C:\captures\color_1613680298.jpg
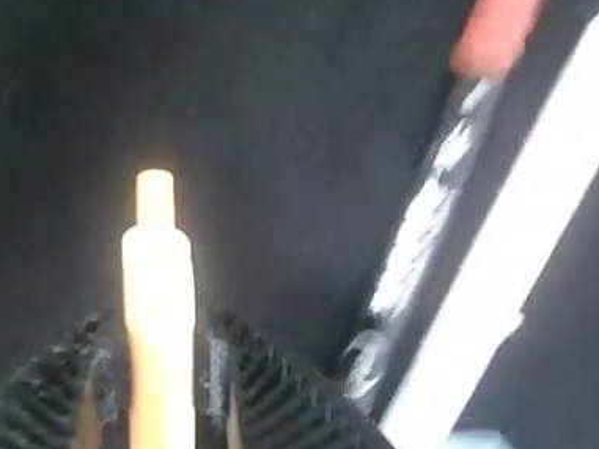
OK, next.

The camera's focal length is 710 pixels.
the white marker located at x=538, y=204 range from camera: 13.7 centimetres
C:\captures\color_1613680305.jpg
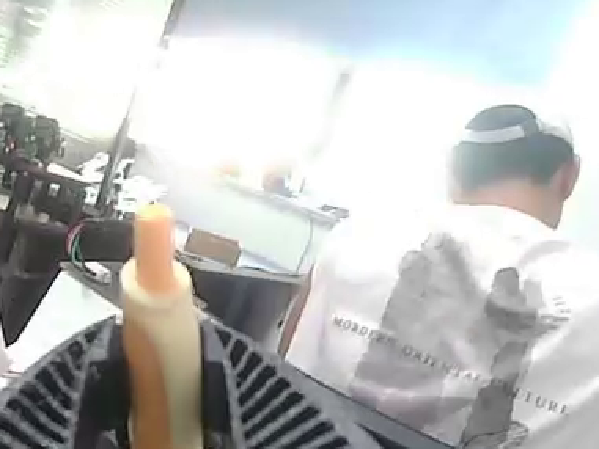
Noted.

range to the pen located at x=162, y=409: 12.7 centimetres
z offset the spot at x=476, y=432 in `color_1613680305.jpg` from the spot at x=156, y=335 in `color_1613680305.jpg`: 54.3 centimetres
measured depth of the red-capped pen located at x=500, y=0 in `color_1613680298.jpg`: 12.8 centimetres
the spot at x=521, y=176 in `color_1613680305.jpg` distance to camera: 84.9 centimetres
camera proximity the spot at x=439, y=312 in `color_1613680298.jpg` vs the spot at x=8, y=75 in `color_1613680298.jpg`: The spot at x=8, y=75 in `color_1613680298.jpg`
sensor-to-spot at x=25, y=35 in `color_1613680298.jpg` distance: 12.1 centimetres
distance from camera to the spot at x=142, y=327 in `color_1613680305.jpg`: 12.0 centimetres
